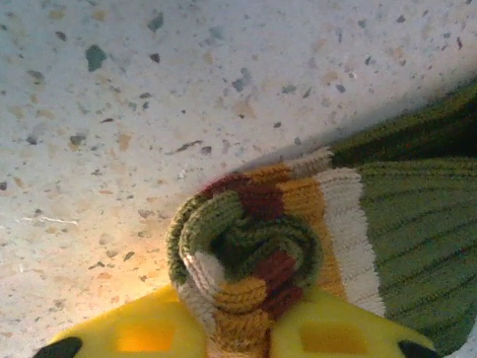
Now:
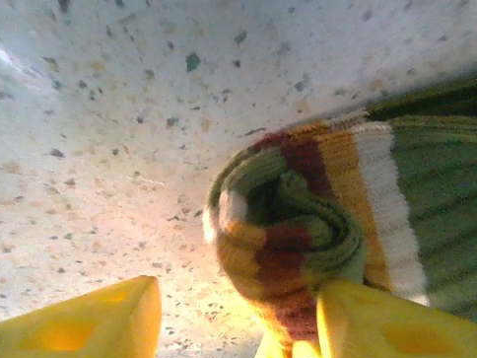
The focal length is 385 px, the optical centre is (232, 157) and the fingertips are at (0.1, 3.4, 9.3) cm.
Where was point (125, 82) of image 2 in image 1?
[3, 89]
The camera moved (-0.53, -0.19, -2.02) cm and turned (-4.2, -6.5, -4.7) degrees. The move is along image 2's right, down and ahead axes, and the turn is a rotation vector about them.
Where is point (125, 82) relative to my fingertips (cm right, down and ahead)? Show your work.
Same point in image 1: (3, 89)
Lens distortion: small
Without the rotation = (3, 89) rotated by (4.2, 6.5, 4.7) degrees = (62, 48)
Shift in x = 62 − 125 = -63 px
Pixels from centre = 62 − 232 = -170 px
Depth = (focal length × move right − pixels from centre × move ahead) ÷ shift = (385 × (-0.53) − (-170) × (-2.02)) ÷ (-63) = (-204.05 − 343.4) ÷ (-63) = -547.45 ÷ (-63) = 8.7 cm
Right of the camera = (x − centre x) × depth ÷ focal length = (125 − 232) × 8.7 ÷ 385 = -2.4 cm
Down from the camera = (y − centre y) × depth ÷ focal length = (82 − 157) × 8.7 ÷ 385 = -1.7 cm
Offset = (right, down, depth) − fingertips = (-2.4, -1.7, 8.7) − (0.1, 3.4, 9.3) = (-2.5, -5.1, -0.6) cm
Between the fingers? no
